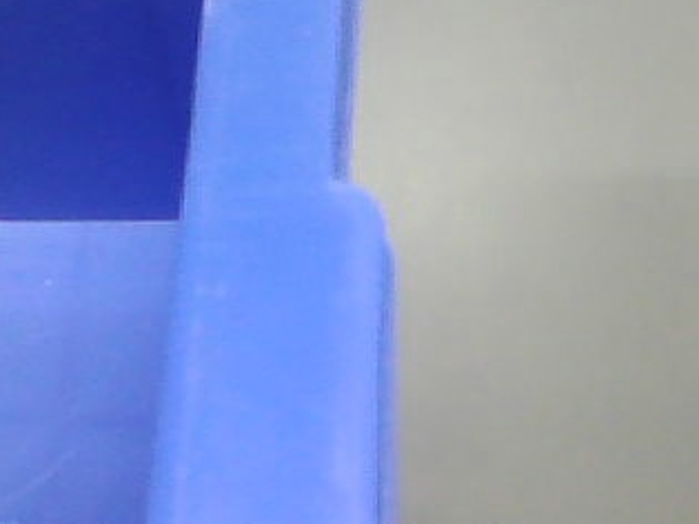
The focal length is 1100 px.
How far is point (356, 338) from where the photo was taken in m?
0.098

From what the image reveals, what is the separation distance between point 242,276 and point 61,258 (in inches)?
8.90

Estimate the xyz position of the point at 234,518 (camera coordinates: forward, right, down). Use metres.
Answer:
(0.089, -0.009, 0.021)

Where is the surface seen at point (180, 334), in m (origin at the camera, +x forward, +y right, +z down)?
(0.099, -0.015, 0.007)

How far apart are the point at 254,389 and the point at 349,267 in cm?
1.5

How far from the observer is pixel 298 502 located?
3.52 inches

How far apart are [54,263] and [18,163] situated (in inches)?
1.40

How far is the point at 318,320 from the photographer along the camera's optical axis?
0.098 m

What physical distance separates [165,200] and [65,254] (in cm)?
3.4

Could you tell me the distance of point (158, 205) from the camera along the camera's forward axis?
312mm

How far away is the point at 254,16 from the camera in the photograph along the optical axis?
115mm

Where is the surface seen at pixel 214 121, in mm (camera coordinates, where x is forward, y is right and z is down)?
(108, -13, -14)

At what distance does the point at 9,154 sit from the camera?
0.941 feet

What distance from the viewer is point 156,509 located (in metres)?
0.091

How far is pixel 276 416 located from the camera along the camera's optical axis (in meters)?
0.093

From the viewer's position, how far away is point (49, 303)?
12.07 inches

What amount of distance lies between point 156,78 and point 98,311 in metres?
0.078

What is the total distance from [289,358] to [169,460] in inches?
0.54

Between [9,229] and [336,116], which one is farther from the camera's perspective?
[9,229]
